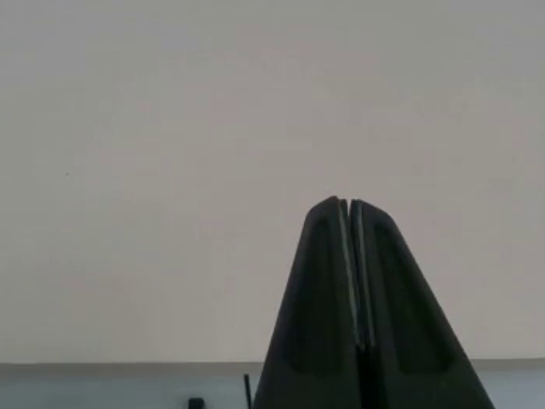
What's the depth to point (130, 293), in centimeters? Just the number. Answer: 34.5
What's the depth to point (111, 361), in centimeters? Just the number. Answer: 31.5
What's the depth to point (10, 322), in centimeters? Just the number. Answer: 33.5
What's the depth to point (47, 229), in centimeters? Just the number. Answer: 38.1
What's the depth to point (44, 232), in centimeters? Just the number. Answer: 38.0
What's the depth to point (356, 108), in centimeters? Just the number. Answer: 46.3
